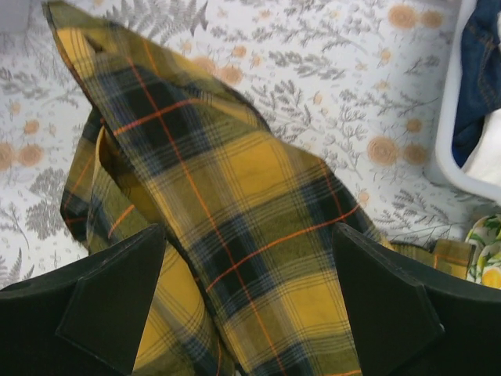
- What lateral correction lines the TCP up with the plaid cloth at (236, 204) in cm?
- left 1.1 cm
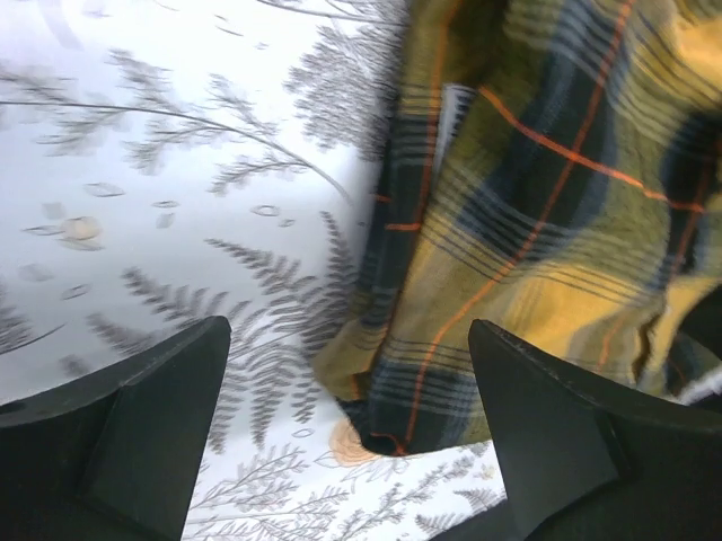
- What lateral correction lines the TCP up with the table cover at (135, 170) in cm?
- left 6.6 cm
